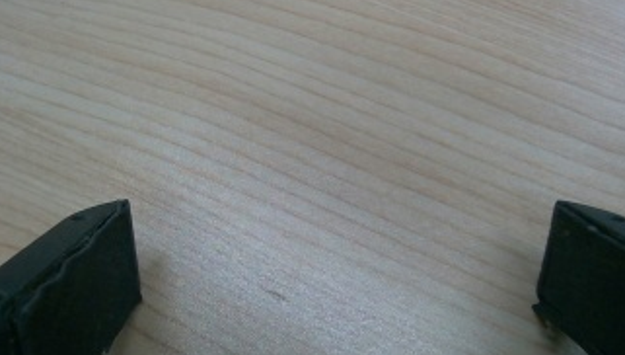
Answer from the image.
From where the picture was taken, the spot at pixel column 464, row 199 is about 10.7 centimetres away.
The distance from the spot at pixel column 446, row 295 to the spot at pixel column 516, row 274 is 1.8 centimetres.
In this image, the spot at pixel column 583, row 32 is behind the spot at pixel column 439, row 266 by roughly 3.7 centimetres.
